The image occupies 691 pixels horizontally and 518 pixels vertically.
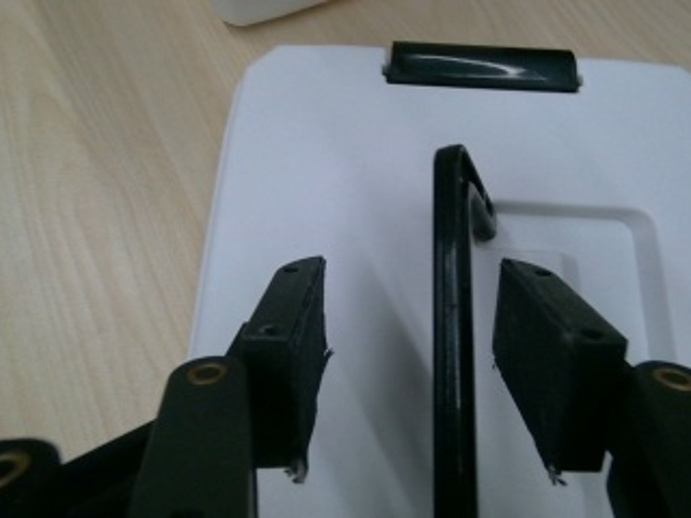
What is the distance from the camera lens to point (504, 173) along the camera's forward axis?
152mm

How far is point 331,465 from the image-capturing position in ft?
0.419

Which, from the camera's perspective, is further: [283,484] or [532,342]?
[283,484]

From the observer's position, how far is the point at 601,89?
161mm

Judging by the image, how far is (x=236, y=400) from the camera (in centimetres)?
6.4

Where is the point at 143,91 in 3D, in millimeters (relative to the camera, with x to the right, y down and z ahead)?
(-83, -69, 196)

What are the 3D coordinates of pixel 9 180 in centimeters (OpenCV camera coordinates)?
(-13.0, -3.1, 18.5)

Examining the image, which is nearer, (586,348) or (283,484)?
(586,348)

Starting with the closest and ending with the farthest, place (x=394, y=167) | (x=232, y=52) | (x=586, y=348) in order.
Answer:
(x=586, y=348) < (x=394, y=167) < (x=232, y=52)

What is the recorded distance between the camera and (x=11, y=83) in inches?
7.81

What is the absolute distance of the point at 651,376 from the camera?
0.065 m

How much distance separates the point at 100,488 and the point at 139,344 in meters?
0.109

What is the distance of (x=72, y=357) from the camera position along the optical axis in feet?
0.538

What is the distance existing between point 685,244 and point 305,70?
0.454ft

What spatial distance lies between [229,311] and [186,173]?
71 mm

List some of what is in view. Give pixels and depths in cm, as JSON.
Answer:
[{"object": "black handle", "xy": [452, 324], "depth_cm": 9.8}]

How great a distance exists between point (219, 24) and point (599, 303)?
0.188m

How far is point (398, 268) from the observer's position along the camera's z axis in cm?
14.4
